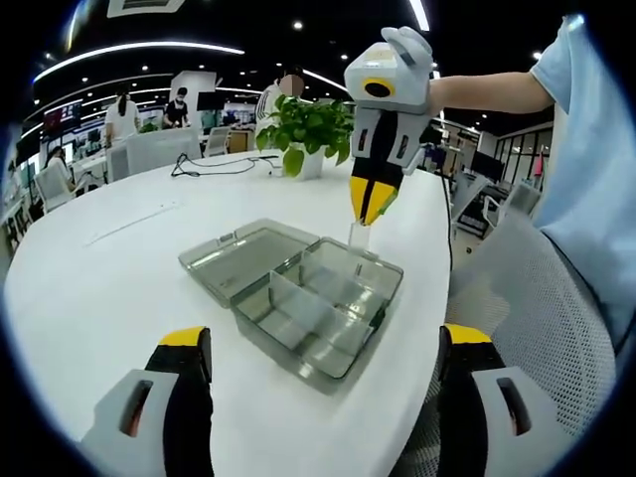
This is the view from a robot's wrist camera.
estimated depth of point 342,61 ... 3537 millimeters
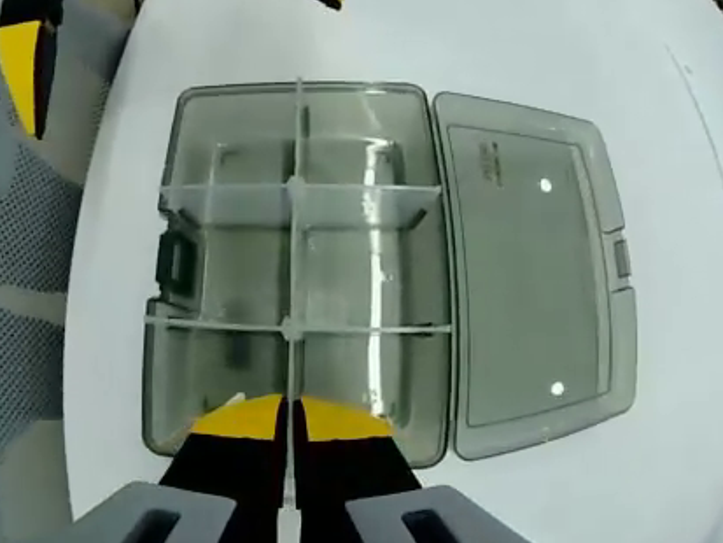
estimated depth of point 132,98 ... 188 millimeters
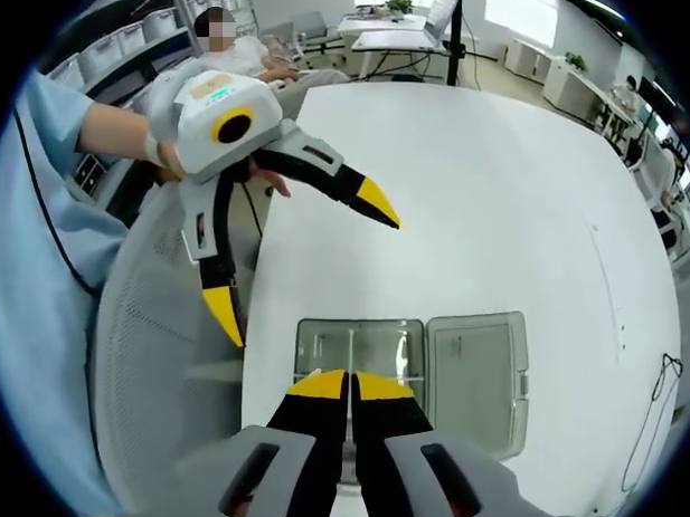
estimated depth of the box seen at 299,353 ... 200 millimeters
